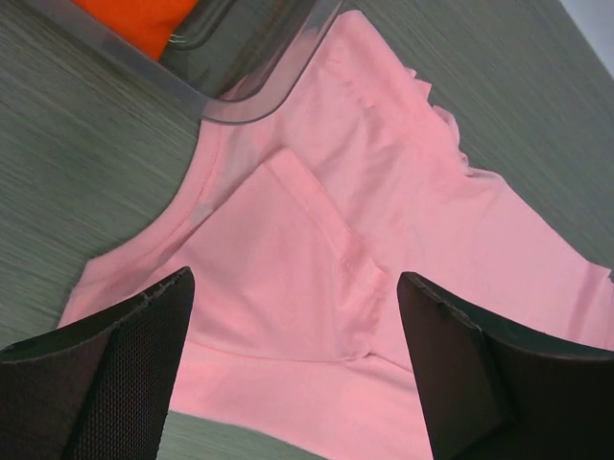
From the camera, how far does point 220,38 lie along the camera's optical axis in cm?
28.6

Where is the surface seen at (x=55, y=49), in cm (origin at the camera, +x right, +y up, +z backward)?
(-16.2, 11.7, -23.9)

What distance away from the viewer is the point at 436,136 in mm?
382

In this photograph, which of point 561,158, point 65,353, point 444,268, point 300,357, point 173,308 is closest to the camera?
point 65,353

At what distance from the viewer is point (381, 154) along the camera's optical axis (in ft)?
1.16

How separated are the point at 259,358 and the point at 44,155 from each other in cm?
20.1

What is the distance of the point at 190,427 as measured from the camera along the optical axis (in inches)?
10.83

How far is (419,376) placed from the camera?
0.407 feet

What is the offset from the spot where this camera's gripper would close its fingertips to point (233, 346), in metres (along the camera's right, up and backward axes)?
(-0.050, -0.064, -0.121)

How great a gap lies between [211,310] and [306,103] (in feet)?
0.61

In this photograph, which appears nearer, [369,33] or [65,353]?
[65,353]

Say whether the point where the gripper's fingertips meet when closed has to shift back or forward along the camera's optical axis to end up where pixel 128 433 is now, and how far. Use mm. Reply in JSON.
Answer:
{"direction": "back", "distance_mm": 59}

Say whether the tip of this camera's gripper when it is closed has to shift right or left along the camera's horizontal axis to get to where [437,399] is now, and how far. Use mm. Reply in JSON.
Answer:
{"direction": "right", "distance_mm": 41}

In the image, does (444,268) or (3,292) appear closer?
(3,292)

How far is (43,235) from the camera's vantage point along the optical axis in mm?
236

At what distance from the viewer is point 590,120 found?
509 millimetres

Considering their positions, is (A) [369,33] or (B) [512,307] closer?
(A) [369,33]

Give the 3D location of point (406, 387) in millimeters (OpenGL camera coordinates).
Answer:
(95, -151, -363)

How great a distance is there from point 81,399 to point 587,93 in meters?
0.65

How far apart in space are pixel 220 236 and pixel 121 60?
13.6 centimetres

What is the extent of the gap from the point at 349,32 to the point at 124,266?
273mm

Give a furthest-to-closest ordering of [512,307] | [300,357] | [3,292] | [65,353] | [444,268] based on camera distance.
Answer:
[512,307]
[444,268]
[300,357]
[3,292]
[65,353]

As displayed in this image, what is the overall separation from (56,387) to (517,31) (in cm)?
54.6

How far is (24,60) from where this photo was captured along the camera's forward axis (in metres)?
0.23

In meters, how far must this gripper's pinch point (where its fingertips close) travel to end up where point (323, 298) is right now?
0.18

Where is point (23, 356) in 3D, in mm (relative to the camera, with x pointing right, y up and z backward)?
(-49, -22, -64)

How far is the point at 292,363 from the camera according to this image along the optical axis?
29.9cm
